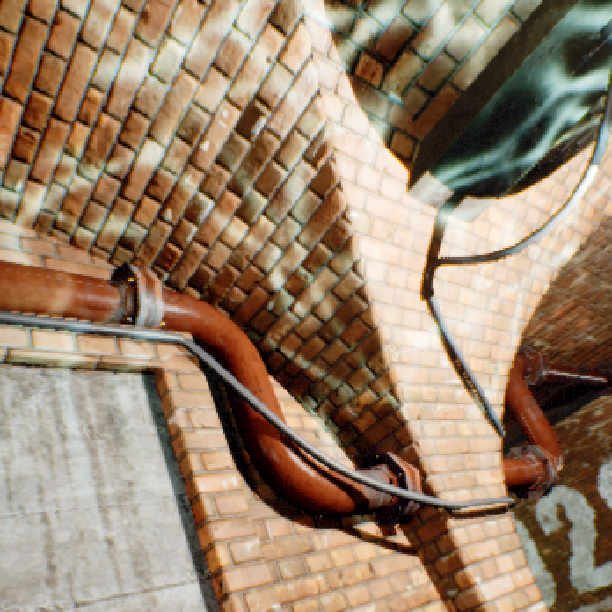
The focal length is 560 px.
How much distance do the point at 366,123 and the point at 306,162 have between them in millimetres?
299

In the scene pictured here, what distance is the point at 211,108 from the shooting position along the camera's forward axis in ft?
7.86

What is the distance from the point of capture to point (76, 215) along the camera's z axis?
2.67 m

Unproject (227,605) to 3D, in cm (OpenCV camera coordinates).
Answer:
(-28, 105, 182)

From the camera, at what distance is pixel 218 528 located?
1.98m

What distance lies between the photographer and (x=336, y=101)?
7.85 feet

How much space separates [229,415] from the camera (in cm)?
263

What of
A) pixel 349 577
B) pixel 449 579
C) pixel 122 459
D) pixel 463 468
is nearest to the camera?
pixel 122 459

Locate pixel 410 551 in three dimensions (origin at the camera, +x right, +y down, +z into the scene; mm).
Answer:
(545, 1277, 2735)

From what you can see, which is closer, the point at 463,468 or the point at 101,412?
the point at 101,412

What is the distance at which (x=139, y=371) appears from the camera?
7.71 ft

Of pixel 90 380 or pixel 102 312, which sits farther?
pixel 102 312

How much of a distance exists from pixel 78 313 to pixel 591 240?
4.03 metres

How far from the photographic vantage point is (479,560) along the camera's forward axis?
2.62 m

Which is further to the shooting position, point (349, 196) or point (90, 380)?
point (349, 196)

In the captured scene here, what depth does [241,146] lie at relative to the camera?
8.14 ft

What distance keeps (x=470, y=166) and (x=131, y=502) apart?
2.10 meters

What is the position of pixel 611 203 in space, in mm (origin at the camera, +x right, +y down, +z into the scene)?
(2084, -663, 4000)

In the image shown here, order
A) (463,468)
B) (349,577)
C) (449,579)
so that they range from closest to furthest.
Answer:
(349,577) → (449,579) → (463,468)

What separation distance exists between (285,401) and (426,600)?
4.04ft

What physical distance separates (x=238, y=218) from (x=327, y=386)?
948mm

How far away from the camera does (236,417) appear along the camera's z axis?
2.57 metres

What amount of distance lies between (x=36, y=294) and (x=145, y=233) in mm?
658
